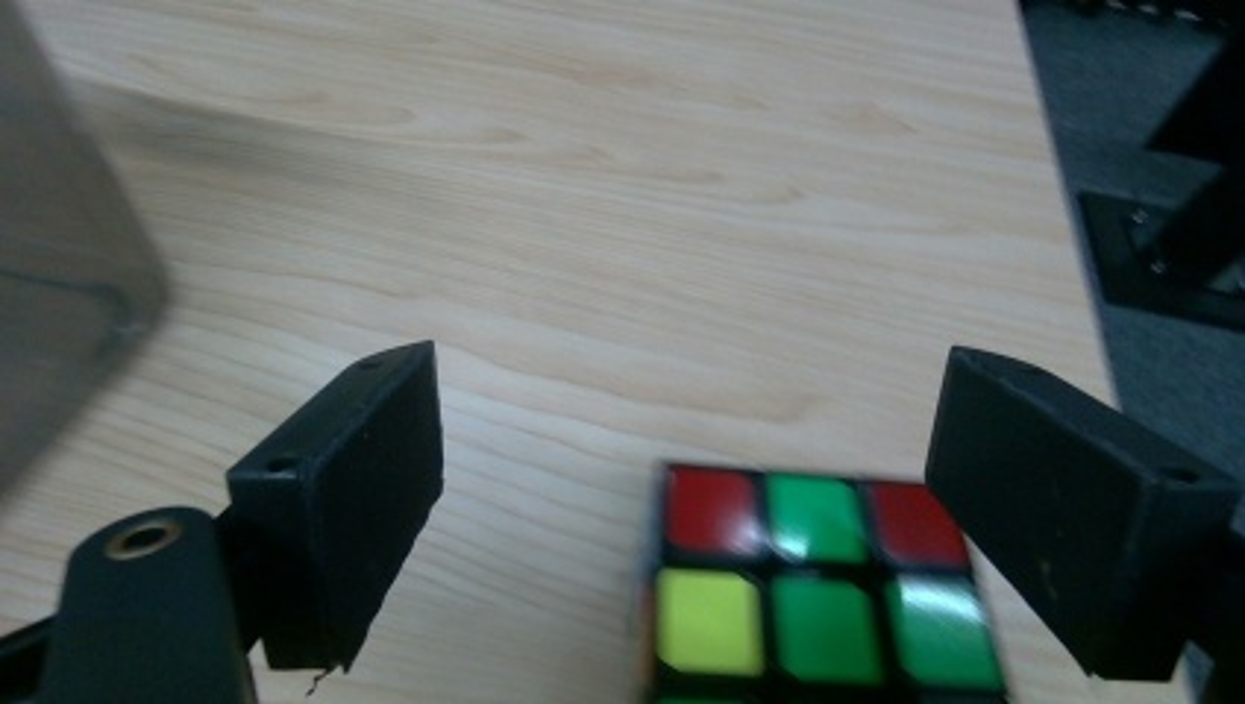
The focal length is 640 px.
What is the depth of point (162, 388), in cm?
18.7
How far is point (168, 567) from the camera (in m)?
0.05
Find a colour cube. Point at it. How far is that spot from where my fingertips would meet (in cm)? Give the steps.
Where the fingertips would meet: at (672, 388), depth ~ 11.2 cm
Colour cube: at (814, 605), depth ~ 10.3 cm
Ahead = object depth - fingertip depth = 10.3 - 11.2 = -0.9 cm
Right of the fingertips ~ 2.2 cm
Down from the fingertips ~ 3.5 cm
Total distance = sqrt(ahead**2 + right**2 + down**2) = sqrt((-0.9)**2 + 2.2**2 + 3.5**2) = 4.2 cm
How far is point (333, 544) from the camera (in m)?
0.06
